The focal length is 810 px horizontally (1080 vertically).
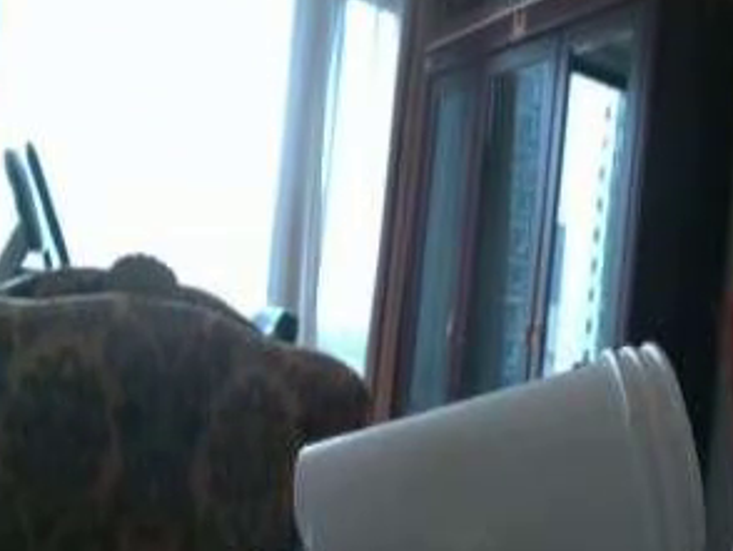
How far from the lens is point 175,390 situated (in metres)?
1.656

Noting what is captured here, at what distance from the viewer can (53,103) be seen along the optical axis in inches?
151.36

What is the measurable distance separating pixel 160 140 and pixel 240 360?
2532mm

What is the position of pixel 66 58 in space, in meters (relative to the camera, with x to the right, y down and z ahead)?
(-1.357, -0.735, 3.835)

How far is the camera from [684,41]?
257.7cm

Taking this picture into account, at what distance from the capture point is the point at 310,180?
4.167 meters

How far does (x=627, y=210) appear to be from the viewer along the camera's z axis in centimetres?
251.8

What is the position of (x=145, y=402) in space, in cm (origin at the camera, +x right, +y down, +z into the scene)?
(-42.9, 18.8, 161.9)

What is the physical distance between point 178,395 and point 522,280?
5.711ft

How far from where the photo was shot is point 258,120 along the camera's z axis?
14.054ft

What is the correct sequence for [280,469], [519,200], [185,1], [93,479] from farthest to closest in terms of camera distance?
[185,1] > [519,200] > [280,469] > [93,479]

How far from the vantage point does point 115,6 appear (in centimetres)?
390.2

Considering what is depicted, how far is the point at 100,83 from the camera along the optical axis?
3.918 meters

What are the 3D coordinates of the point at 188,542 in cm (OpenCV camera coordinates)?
(-35.0, 39.7, 162.0)

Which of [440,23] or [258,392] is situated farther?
[440,23]

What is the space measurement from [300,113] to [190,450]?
2653 millimetres

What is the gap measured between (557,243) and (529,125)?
0.447 metres

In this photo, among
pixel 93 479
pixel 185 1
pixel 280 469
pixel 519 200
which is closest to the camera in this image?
pixel 93 479

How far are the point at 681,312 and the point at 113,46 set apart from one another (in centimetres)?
273.4

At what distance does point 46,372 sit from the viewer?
60.97 inches

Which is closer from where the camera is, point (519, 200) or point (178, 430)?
point (178, 430)

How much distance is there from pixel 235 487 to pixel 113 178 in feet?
8.476

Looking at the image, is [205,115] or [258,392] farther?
[205,115]
